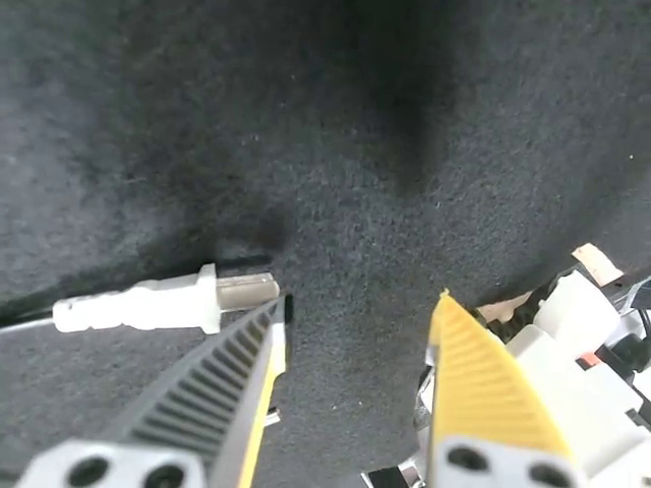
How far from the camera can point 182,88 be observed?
3.69 inches

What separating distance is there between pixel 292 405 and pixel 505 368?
4.47 inches

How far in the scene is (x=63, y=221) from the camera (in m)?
0.10

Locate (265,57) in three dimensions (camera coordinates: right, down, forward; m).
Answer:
(-0.010, -0.038, 0.097)

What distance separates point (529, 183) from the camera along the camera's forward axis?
16.2 cm

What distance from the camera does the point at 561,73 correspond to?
5.31 inches

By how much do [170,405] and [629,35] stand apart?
158 mm

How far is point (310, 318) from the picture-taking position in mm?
161

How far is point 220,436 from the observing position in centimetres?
8.3

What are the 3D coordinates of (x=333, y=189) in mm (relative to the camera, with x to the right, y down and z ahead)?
(5, -13, 127)

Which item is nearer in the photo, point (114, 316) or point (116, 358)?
point (114, 316)

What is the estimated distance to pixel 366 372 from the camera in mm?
199

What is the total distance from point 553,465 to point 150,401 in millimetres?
70

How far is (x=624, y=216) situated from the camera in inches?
8.18

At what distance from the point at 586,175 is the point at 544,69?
0.06 metres

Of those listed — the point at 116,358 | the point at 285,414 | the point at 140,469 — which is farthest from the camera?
the point at 285,414

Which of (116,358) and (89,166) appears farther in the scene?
(116,358)

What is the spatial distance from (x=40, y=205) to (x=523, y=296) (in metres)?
0.21

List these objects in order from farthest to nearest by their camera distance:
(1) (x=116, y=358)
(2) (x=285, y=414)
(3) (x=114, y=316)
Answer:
(2) (x=285, y=414)
(1) (x=116, y=358)
(3) (x=114, y=316)

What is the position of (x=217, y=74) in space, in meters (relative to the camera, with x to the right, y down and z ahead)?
(-0.020, -0.033, 0.095)

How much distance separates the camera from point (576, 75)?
5.41 inches

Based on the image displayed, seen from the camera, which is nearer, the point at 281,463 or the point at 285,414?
the point at 285,414

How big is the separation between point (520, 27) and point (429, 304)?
0.11m
